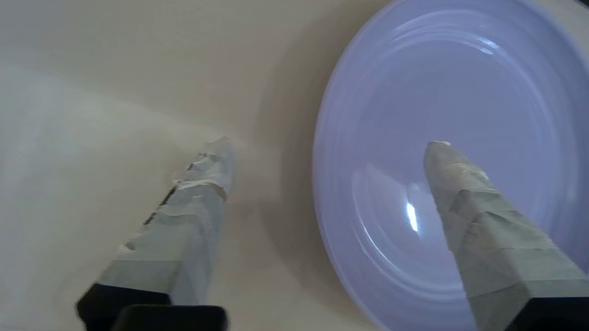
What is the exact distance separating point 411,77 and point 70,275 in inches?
7.80

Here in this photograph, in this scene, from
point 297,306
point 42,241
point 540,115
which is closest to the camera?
point 42,241

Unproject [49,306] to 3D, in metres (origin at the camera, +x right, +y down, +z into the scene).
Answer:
(-0.105, 0.061, 0.140)

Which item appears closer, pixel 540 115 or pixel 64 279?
pixel 64 279

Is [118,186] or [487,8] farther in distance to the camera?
[487,8]

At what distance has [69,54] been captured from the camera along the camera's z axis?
14.3cm

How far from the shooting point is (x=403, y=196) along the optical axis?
0.183 metres

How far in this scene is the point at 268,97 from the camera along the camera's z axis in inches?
6.59

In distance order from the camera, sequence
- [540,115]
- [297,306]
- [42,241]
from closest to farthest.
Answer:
[42,241]
[297,306]
[540,115]

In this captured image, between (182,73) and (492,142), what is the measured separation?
18.9cm

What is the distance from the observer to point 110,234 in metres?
0.147

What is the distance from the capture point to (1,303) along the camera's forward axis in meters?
0.135

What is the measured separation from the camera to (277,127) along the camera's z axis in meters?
0.168

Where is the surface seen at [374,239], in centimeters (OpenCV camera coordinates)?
(4.4, 4.1, 17.7)

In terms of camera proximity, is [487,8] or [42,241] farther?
[487,8]

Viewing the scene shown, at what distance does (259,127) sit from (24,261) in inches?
4.61

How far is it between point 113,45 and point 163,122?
4.0 centimetres

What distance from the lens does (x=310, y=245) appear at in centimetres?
17.1

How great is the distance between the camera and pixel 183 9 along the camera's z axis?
0.157 meters

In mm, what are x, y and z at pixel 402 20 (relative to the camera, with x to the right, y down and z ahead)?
(58, -78, 170)

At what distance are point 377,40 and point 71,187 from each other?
16.1 centimetres

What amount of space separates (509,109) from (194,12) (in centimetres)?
19.8

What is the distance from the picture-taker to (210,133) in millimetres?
159
